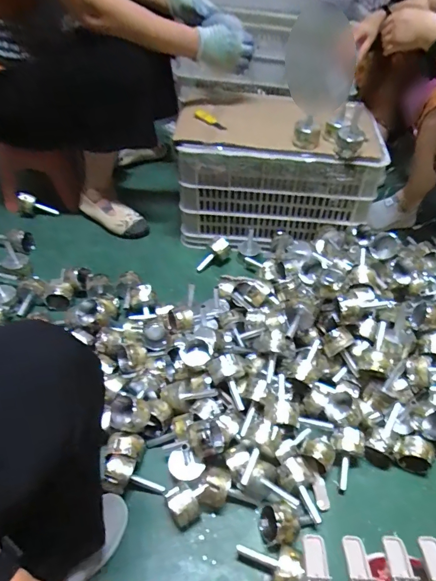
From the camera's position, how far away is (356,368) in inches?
29.52

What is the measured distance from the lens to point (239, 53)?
1017 mm

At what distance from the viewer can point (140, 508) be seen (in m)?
0.651

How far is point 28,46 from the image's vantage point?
1.168m

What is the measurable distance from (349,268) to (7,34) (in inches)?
39.39

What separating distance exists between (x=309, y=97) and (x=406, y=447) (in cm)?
100.5

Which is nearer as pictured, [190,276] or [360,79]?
[190,276]

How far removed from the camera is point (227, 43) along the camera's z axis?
98.0 centimetres

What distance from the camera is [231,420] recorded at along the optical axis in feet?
2.304

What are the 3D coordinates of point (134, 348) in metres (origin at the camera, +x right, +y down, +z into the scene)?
(-0.172, 0.126, 0.821)

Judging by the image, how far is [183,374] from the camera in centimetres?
80.1

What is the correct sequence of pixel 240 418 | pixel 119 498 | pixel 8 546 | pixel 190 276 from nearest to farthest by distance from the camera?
pixel 8 546 < pixel 119 498 < pixel 240 418 < pixel 190 276

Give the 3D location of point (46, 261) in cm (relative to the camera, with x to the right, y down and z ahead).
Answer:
(-48.7, -7.4, 117.5)

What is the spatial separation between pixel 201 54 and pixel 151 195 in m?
0.516

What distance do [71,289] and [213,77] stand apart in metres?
0.998

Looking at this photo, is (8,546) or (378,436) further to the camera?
(378,436)

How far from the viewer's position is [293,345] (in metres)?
0.828

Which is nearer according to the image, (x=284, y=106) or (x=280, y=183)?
(x=280, y=183)

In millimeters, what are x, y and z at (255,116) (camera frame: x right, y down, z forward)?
(108, -466, 1130)

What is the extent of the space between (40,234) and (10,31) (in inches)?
19.05

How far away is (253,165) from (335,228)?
0.917 feet

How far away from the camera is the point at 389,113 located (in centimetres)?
139.3

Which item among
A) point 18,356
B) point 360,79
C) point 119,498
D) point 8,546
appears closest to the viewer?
point 8,546
